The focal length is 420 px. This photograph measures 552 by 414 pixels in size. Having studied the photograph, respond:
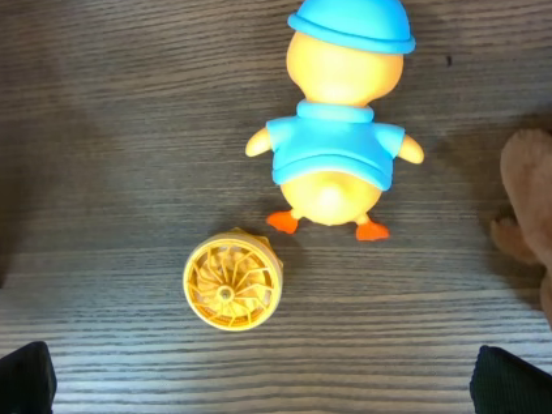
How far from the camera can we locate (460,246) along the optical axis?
0.224 metres

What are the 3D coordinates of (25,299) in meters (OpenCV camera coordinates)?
(-0.155, 0.057, 0.257)

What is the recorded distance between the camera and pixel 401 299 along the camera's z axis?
0.763ft

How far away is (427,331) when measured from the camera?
0.769 feet

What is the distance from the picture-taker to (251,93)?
8.65 inches

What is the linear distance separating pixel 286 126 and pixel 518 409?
14.0cm

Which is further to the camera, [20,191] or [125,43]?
[20,191]

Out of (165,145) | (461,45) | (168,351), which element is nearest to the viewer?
(461,45)

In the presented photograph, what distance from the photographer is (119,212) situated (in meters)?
0.240

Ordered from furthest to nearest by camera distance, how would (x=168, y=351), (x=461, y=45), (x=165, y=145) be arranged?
(x=168, y=351), (x=165, y=145), (x=461, y=45)

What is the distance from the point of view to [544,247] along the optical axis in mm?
176

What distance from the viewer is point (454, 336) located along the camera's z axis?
0.233m

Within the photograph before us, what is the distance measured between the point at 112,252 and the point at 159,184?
0.167ft

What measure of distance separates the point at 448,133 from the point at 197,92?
130 millimetres

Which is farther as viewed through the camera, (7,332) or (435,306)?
(7,332)

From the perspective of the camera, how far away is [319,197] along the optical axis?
0.590ft

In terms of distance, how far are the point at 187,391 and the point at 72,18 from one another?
0.729 feet

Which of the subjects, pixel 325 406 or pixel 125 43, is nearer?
pixel 125 43

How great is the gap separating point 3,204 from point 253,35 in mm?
176

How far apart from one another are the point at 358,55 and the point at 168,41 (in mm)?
105

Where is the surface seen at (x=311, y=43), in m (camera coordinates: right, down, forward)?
(0.015, -0.067, 0.175)

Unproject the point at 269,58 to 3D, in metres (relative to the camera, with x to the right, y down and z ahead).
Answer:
(-0.003, -0.076, 0.216)

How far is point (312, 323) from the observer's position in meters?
0.240
